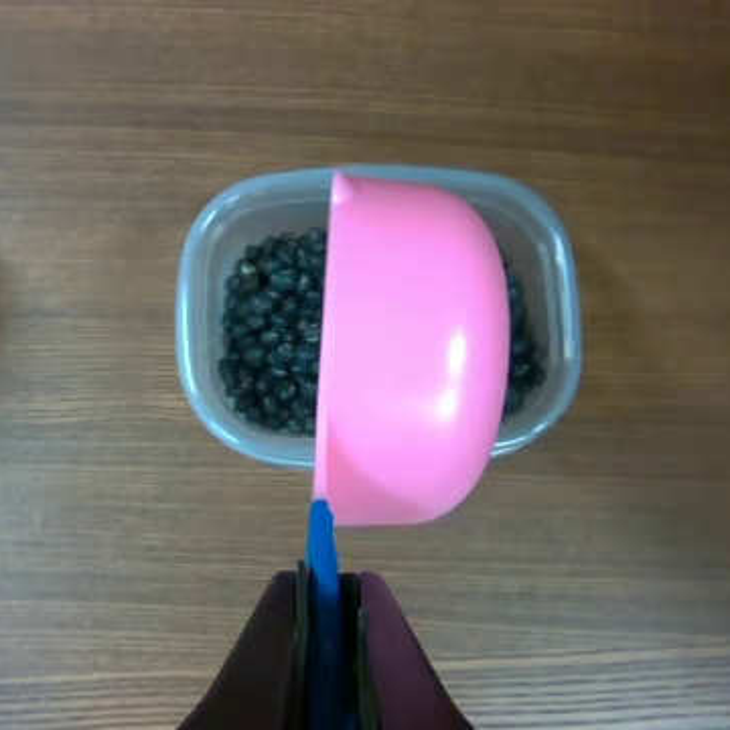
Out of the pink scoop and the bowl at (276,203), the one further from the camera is the bowl.
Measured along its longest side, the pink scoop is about 6.0 centimetres.
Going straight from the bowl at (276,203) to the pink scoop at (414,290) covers 17.8 centimetres.
